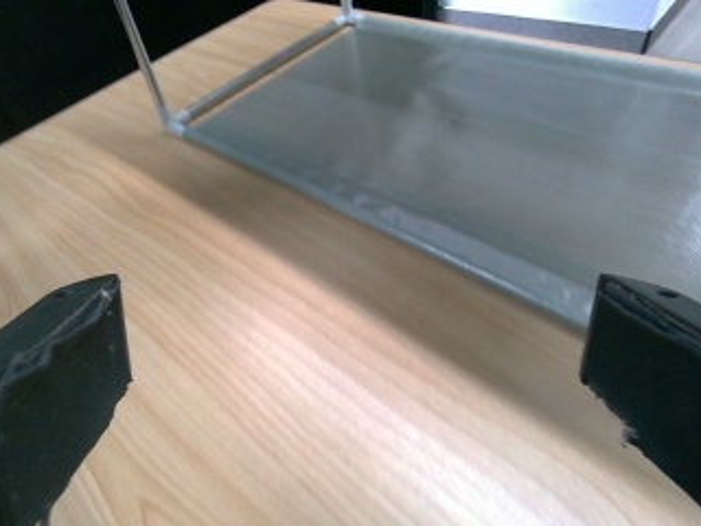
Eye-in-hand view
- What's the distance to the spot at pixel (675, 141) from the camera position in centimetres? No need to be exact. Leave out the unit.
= 34
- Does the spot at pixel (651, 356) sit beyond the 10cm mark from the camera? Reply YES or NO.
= NO
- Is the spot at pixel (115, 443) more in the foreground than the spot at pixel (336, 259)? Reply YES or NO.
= YES
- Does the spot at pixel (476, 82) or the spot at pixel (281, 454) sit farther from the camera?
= spot at pixel (476, 82)
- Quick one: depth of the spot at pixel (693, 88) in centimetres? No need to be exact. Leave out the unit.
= 38
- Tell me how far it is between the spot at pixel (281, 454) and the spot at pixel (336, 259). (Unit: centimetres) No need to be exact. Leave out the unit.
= 13
